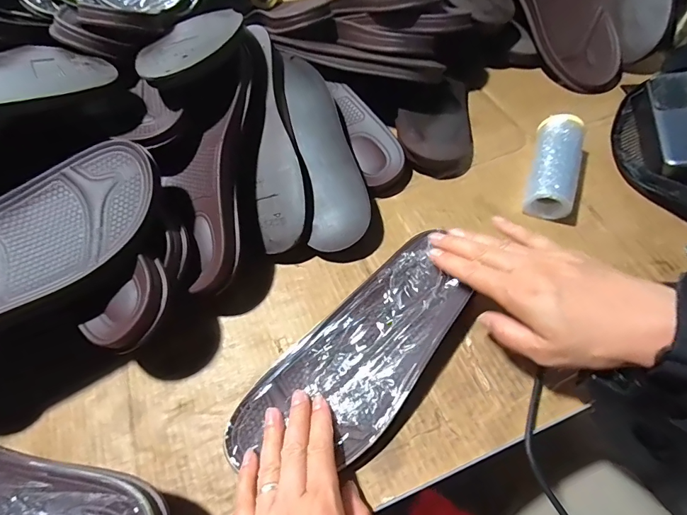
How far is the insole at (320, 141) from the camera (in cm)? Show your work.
Endpoints: (300, 58), (331, 253)
Real size ~ 20.9 cm
Apparent size = sqrt((331 - 300)**2 + (253 - 58)**2) = 197 px
Focal length ~ 400 px
Distance from the camera = focal length * real size / apparent size = 400 * 20.9 / 197 = 42.4 cm
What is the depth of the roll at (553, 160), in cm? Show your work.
Endpoints: (567, 113), (545, 220)
Real size ~ 11.2 cm
Apparent size = sqrt((567 - 545)**2 + (220 - 113)**2) = 109 px
Distance from the camera = focal length * real size / apparent size = 400 * 11.2 / 109 = 41.1 cm
